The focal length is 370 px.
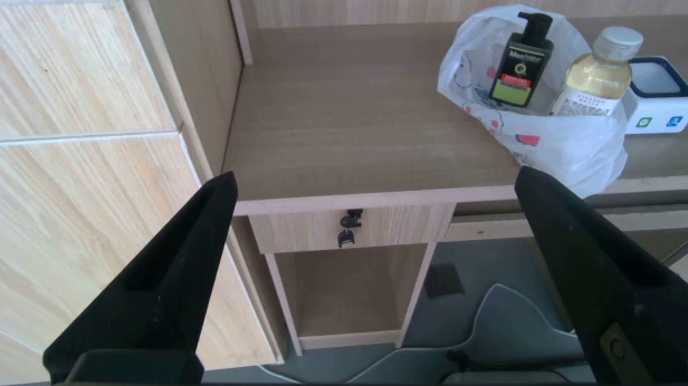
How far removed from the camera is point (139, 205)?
1.462 ft

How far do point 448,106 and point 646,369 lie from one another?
21.92 inches

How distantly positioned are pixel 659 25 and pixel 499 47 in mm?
493

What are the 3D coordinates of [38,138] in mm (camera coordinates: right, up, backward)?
(-309, 55, -363)

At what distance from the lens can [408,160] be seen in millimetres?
507

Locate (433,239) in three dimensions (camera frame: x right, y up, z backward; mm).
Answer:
(145, -75, -586)

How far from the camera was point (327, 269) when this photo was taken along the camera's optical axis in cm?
104.5

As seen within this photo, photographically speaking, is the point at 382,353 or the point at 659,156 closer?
the point at 659,156

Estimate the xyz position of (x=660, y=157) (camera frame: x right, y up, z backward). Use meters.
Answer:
(0.452, 0.050, -0.521)

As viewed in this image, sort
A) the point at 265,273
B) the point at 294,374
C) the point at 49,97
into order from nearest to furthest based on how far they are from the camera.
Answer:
1. the point at 49,97
2. the point at 265,273
3. the point at 294,374

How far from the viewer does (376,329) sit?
3.102 feet

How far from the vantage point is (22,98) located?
328 mm

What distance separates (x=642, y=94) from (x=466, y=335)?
0.774 m

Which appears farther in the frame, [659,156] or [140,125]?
[659,156]

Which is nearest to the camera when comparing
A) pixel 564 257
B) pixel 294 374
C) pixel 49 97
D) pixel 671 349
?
pixel 671 349

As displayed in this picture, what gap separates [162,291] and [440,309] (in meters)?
1.123

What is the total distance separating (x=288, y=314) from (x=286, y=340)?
0.720 ft

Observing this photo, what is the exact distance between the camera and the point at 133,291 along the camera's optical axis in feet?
0.260

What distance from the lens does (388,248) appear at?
1053mm

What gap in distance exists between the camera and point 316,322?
954mm

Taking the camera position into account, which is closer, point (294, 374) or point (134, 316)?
point (134, 316)

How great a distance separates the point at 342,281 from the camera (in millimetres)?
1024

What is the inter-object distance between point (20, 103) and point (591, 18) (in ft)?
3.312
